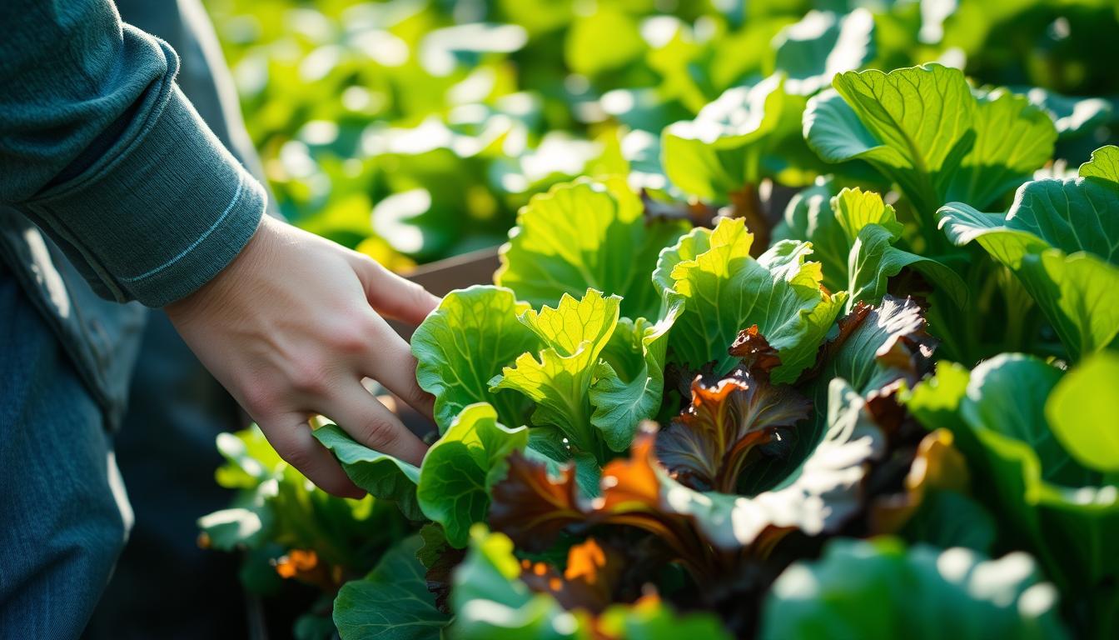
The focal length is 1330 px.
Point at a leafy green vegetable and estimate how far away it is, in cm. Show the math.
Pixel: (688, 507)
Opposite edges: (490, 522), (880, 454)
Apparent size = sqrt((880 - 490)^2 + (522 - 454)^2) = 396 px
Actual size ≈ 22.0 cm
Distance from the camera = focal length * actual size / apparent size = 1330 * 22.0 / 396 = 73.9 cm
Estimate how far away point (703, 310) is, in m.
0.895
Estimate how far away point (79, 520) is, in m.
1.004
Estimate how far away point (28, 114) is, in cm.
80.6
